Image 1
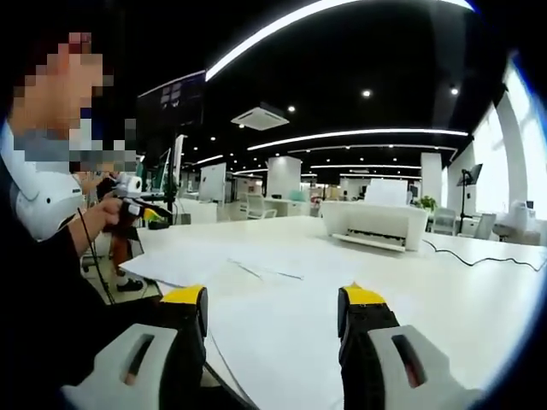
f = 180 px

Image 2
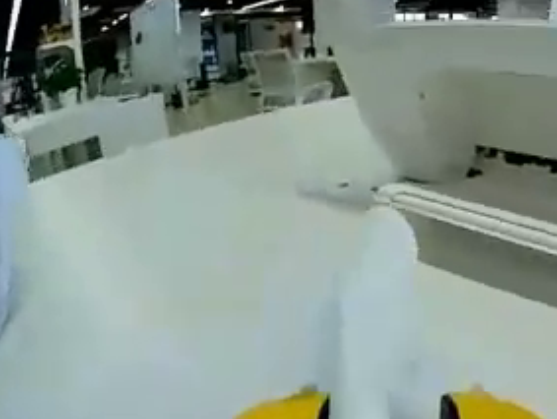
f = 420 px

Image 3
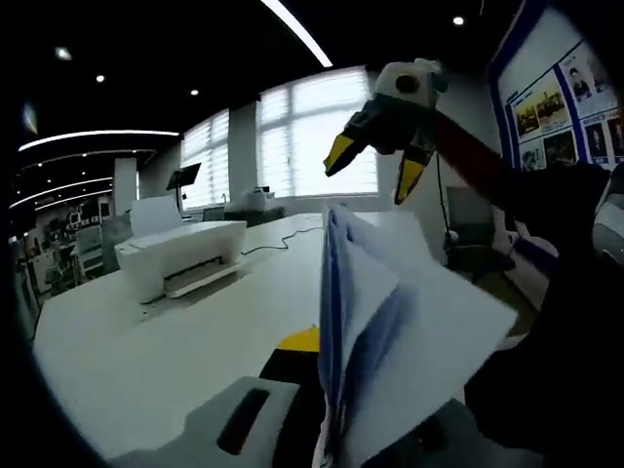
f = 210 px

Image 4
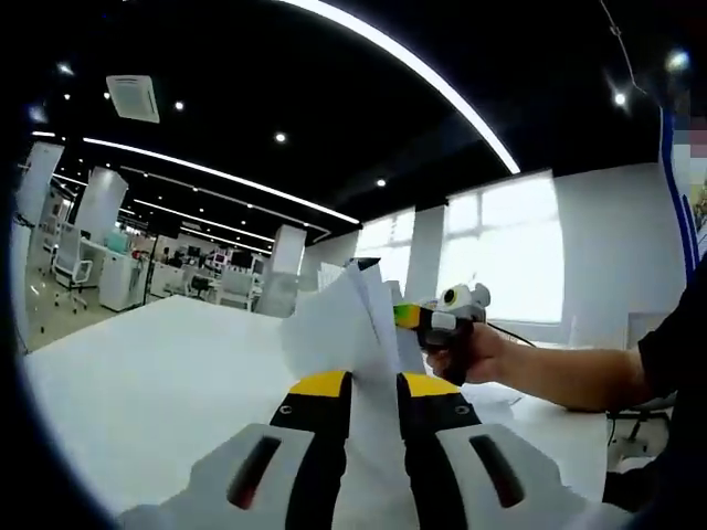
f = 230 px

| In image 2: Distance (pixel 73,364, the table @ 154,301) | 0.2 ft |
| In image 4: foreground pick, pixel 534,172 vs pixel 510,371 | pixel 510,371 |
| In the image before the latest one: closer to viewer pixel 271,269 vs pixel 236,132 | pixel 271,269 |
